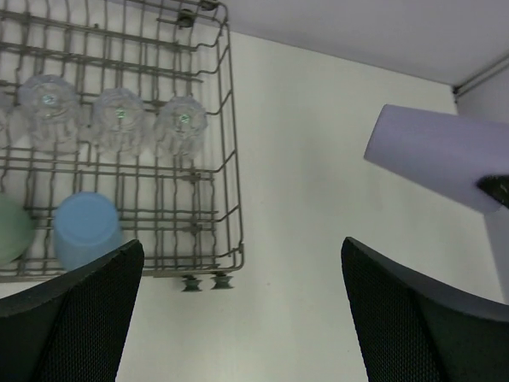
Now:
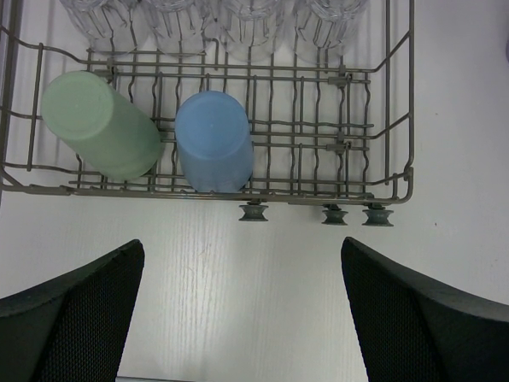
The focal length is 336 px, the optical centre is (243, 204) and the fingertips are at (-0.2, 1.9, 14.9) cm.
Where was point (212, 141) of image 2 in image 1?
[87, 231]
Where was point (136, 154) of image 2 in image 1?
[9, 242]
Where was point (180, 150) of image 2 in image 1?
[56, 238]
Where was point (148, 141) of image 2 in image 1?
[21, 229]
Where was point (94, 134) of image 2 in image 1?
out of view
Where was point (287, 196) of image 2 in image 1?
[152, 270]
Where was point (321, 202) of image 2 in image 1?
[180, 274]
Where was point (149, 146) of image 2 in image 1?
[22, 234]
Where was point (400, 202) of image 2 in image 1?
[236, 269]
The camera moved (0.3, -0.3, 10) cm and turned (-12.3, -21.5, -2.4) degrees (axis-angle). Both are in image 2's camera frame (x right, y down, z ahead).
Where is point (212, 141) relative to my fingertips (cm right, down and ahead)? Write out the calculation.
Same point in image 1: (87, 231)
Lens distortion: small
With the camera's turn undone = (87, 231) rotated by (12.3, 21.5, 2.4) degrees = (223, 155)
Disparity in y = 155 − 141 = 14 px
Pixels from centre = 155 − 204 = -49 px
Depth = (focal length × move down − pixels from centre × move ahead) ÷ disparity = (336 × (-0.3) − (-49) × 10) ÷ 14 = (-100.8 − (-490)) ÷ 14 = 389.2 ÷ 14 = 27.8 cm
Right of the camera = (x − centre x) × depth ÷ focal length = (212 − 243) × 27.8 ÷ 336 = -2.6 cm
Down from the camera = (y − centre y) × depth ÷ focal length = (141 − 204) × 27.8 ÷ 336 = -5.2 cm
Offset = (right, down, depth) − fingertips = (-2.6, -5.2, 27.8) − (-0.2, 1.9, 14.9) = (-2.4, -7.1, 12.9) cm
Between the fingers? no
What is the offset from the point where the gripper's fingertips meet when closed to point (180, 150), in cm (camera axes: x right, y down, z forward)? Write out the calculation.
Same point in image 1: (56, 238)
Lens distortion: small
With the camera's turn undone = (56, 238) rotated by (12.3, 21.5, 2.4) degrees = (199, 161)
Disparity in x = 199 − 180 = 19 px
Pixels from centre = 199 − 243 = -44 px
Depth = (focal length × move right − pixels from centre × move ahead) ÷ disparity = (336 × 0.3 − (-44) × 10) ÷ 19 = (100.8 − (-440)) ÷ 19 = 540.8 ÷ 19 = 28.5 cm
Right of the camera = (x − centre x) × depth ÷ focal length = (180 − 243) × 28.5 ÷ 336 = -5.3 cm
Down from the camera = (y − centre y) × depth ÷ focal length = (150 − 204) × 28.5 ÷ 336 = -4.6 cm
Offset = (right, down, depth) − fingertips = (-5.3, -4.6, 28.5) − (-0.2, 1.9, 14.9) = (-5.1, -6.5, 13.6) cm
Between the fingers? no
